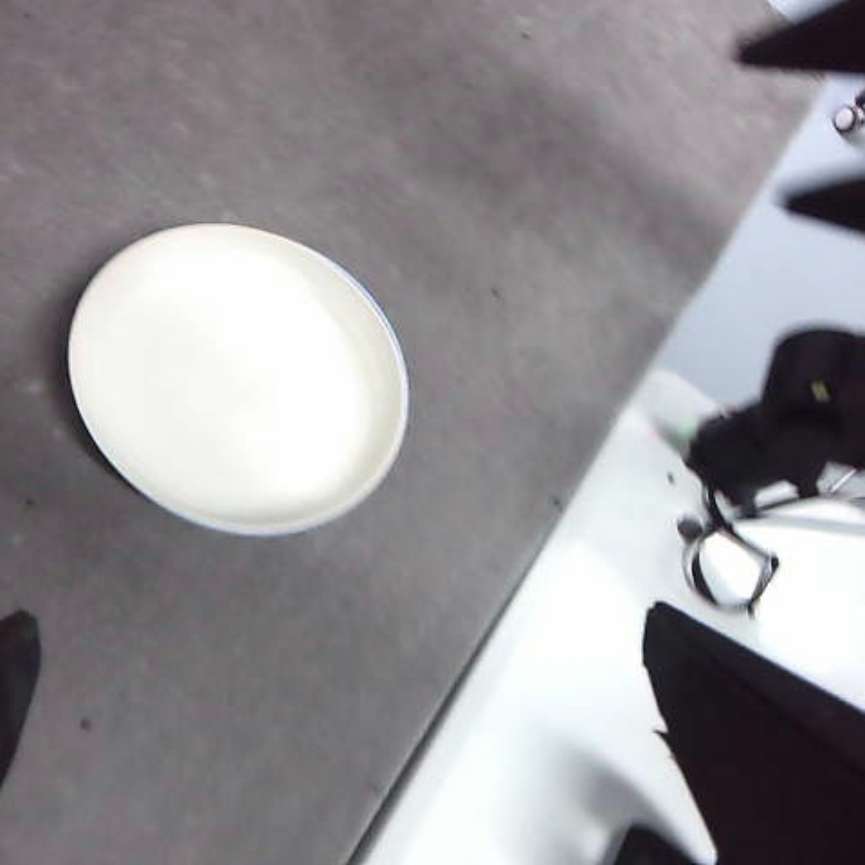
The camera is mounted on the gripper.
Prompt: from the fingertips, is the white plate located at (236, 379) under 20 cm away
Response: No

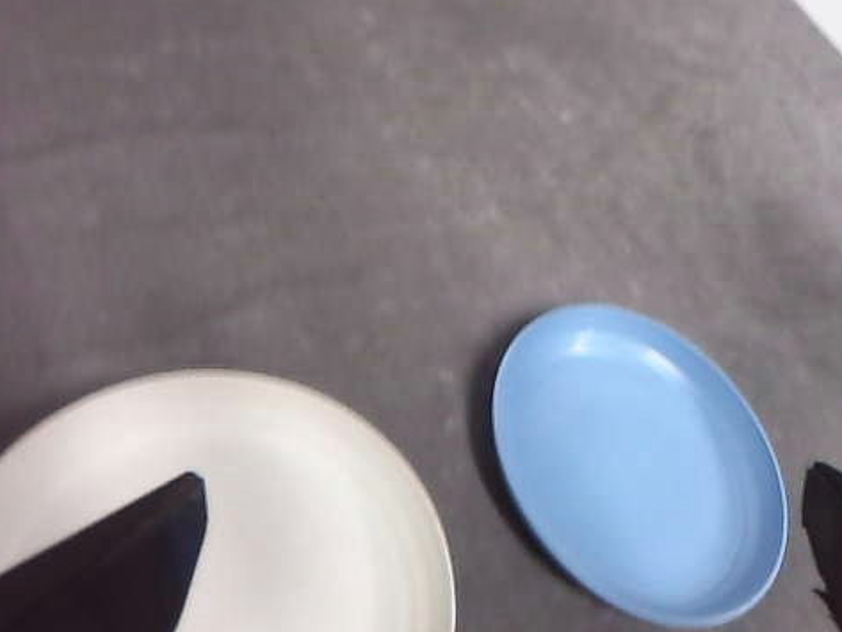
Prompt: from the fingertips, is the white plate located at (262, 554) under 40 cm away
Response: Yes

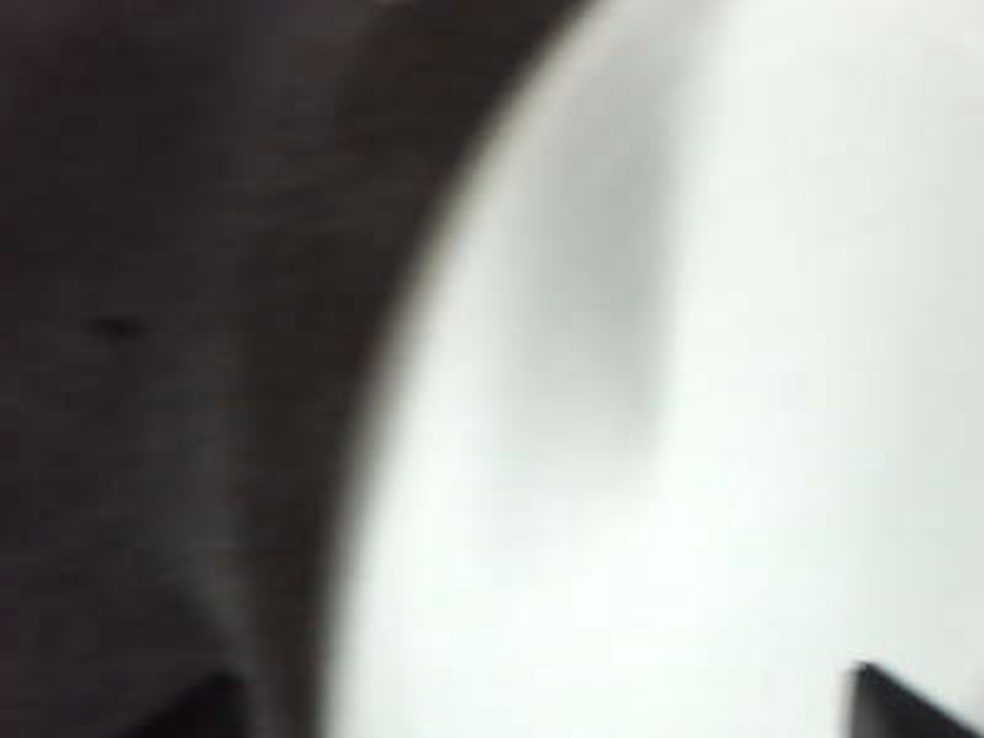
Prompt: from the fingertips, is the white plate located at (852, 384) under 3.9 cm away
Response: No

